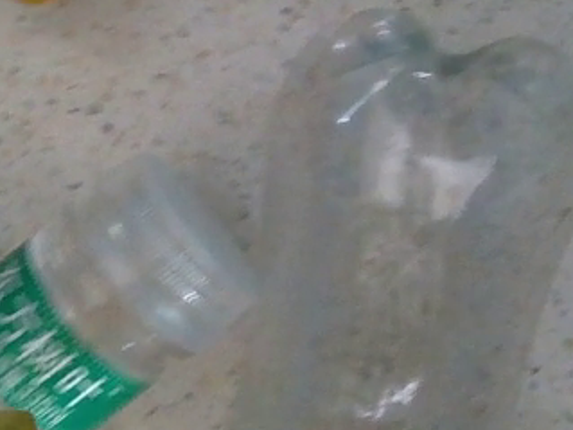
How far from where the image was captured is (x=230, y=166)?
0.577 ft

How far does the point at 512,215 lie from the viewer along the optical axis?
118mm

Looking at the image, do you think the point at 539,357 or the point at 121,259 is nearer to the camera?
the point at 121,259

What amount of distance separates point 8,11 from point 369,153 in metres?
0.112

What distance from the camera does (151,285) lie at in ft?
0.433

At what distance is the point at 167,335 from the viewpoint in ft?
0.440

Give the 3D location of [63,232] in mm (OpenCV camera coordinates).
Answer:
(-43, 3, 138)

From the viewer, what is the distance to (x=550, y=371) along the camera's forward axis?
0.171 metres

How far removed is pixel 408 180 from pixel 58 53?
105mm

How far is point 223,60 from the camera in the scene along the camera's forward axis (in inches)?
6.92

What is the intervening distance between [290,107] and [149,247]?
6.0 centimetres

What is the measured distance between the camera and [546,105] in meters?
0.118

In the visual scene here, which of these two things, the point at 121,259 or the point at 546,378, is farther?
the point at 546,378

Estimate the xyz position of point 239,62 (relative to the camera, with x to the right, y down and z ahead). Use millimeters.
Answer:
(-12, -38, 175)

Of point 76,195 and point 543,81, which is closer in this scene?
point 543,81

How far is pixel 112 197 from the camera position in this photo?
0.446ft

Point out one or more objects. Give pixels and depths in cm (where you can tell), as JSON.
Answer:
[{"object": "green-labelled bottle", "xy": [96, 340], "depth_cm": 13.0}, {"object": "crushed clear bottle", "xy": [421, 267]}]

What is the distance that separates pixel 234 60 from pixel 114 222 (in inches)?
2.41
